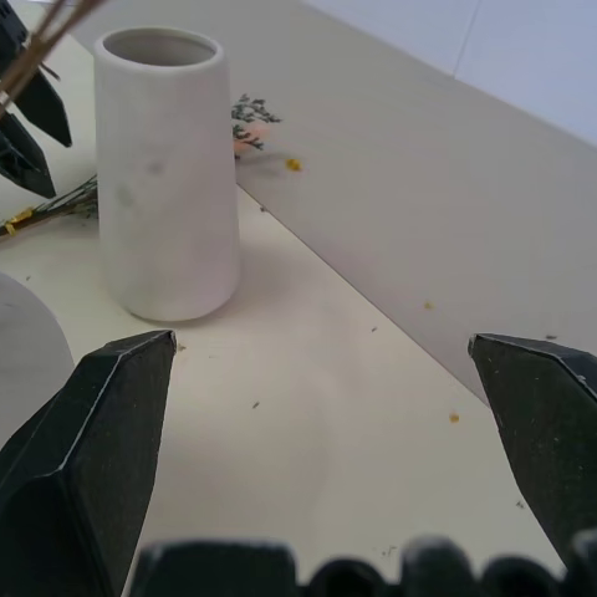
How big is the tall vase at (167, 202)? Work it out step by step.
True span ≈ 14.7 cm
Edges: (160, 29), (173, 320)
Apparent span = √((173 - 160)² + (320 - 29)²) = 291 px
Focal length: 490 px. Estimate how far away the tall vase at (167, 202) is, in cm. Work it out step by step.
Depth = focal length · true span / apparent span = 490 · 14.7 / 291 = 24.8 cm
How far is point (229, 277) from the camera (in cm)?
28.9
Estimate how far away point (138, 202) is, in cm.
23.3
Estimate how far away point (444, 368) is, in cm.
29.8
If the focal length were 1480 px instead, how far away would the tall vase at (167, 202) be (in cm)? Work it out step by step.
Depth = focal length · true span / apparent span = 1480 · 14.7 / 291 = 74.8 cm
